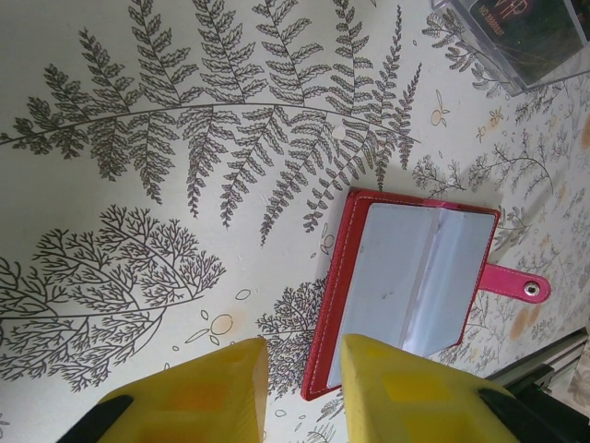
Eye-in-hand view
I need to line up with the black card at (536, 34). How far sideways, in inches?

right: 4.5

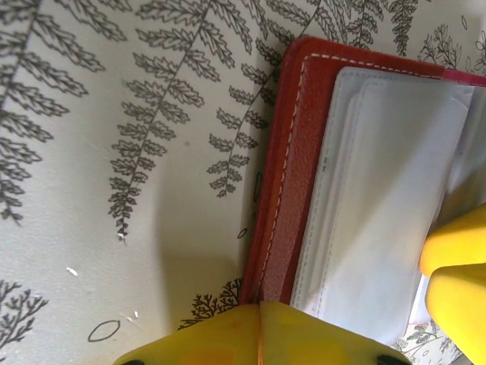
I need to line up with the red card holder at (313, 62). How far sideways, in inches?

right: 0.4

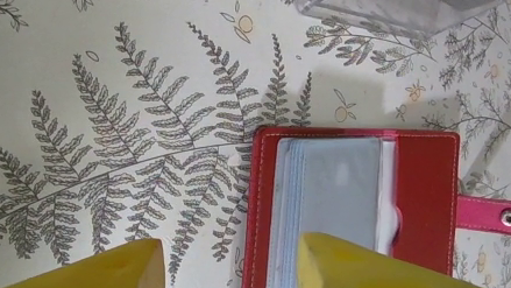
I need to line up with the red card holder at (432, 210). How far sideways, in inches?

right: 4.8

